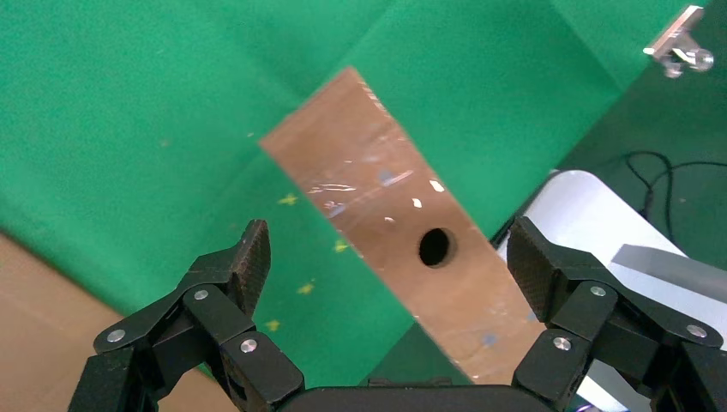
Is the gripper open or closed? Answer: The gripper is open.
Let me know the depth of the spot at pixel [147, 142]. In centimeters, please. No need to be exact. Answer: 36
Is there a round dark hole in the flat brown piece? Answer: Yes, there is.
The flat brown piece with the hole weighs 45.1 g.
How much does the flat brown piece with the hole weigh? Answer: 45.1 g
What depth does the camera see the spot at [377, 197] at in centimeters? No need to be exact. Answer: 17
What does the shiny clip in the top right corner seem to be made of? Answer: Silvery metal
